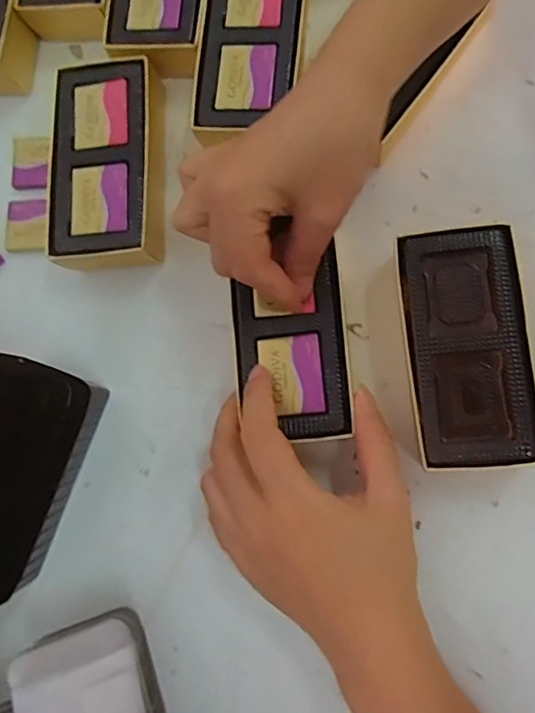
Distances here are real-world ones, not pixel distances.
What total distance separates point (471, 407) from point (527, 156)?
0.147 meters

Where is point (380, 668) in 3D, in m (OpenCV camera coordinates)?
(0.049, 0.130, 0.240)

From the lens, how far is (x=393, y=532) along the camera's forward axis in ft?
0.808

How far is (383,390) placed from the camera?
0.288 meters

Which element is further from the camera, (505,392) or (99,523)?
(99,523)

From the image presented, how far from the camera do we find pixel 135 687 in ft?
0.865

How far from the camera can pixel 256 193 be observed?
0.220 metres

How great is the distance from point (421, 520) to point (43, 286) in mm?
252

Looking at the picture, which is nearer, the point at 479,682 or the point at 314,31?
the point at 479,682

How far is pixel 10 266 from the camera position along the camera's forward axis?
0.334 m

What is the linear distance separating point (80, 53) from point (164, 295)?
169mm

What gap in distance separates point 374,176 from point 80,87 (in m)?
0.176

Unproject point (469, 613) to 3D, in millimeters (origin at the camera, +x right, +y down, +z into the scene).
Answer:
(100, 125, 275)

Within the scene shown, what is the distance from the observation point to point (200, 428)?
0.998 feet

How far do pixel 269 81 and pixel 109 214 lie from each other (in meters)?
0.113

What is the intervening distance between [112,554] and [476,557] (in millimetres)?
191

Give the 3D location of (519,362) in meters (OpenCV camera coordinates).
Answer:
(0.120, 0.002, 0.251)

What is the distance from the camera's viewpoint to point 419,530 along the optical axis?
0.280m

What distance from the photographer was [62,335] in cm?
32.8

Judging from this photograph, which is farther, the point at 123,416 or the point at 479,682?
the point at 123,416

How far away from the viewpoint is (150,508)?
30.8 centimetres
